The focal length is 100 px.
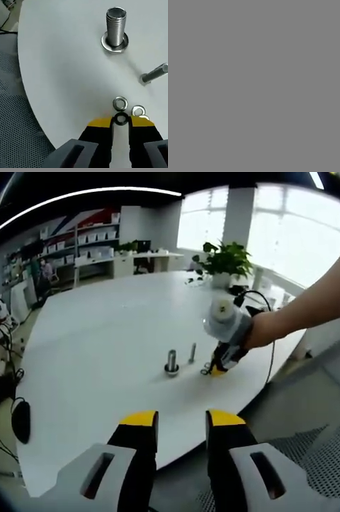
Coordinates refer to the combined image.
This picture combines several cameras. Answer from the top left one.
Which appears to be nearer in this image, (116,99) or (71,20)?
(116,99)

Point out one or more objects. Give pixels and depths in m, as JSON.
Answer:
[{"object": "washer", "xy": [121, 119], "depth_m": 0.117}]

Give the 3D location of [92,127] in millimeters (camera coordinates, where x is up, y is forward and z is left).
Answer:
(-40, 88, -5)

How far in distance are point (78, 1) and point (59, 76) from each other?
163 mm

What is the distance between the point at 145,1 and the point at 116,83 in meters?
0.182

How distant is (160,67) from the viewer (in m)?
0.063

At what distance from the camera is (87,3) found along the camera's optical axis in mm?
158

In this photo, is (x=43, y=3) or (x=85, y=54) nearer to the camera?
(x=85, y=54)

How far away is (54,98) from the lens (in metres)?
0.148

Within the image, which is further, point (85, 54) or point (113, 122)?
point (85, 54)

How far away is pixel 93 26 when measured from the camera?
14.5 centimetres

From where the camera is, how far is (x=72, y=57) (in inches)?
5.80

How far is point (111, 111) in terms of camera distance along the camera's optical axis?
0.123 metres

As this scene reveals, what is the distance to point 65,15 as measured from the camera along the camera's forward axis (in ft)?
0.547

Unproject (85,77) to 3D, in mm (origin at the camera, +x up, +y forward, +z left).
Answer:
(9, 138, -2)

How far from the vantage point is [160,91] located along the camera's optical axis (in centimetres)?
10.6

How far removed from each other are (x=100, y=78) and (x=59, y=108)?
0.241 ft

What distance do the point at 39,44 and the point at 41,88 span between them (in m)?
0.085
